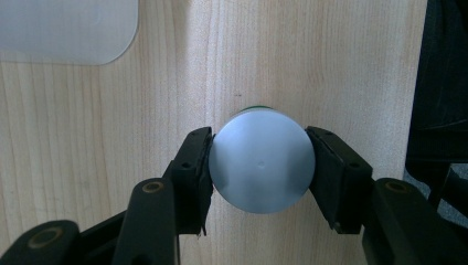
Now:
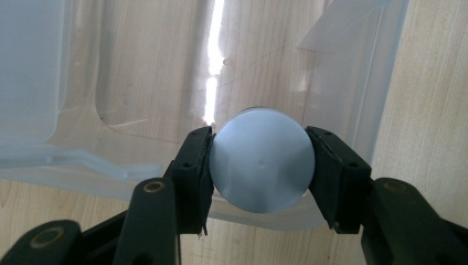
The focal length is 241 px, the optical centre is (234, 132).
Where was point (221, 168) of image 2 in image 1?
moved
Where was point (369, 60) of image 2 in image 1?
out of view
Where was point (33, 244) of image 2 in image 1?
on the gripper
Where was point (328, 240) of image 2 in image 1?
hidden
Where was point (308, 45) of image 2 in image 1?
out of view
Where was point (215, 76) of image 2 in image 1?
out of view
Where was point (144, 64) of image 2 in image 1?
out of view
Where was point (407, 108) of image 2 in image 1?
out of view
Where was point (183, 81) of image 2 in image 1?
out of view
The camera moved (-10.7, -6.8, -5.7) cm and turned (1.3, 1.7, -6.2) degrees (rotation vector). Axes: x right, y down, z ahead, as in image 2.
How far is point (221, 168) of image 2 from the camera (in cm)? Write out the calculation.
Same point in image 1: it moved, so can't triangulate
Depth ~ 8.7 cm
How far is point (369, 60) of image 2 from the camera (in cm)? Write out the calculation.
Same point in image 1: out of view, so can't triangulate
Depth ~ 18.4 cm
